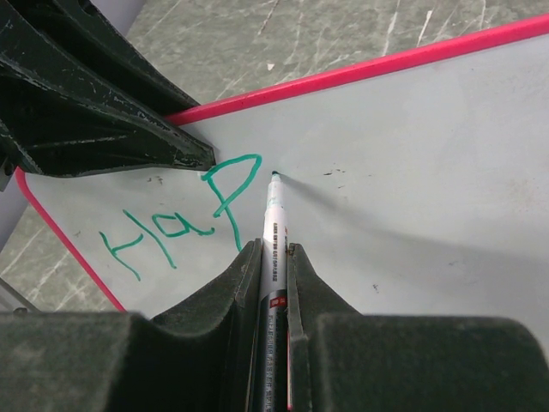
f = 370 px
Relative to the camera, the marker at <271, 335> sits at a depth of ten centimetres.
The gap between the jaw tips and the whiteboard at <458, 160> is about nine centimetres.
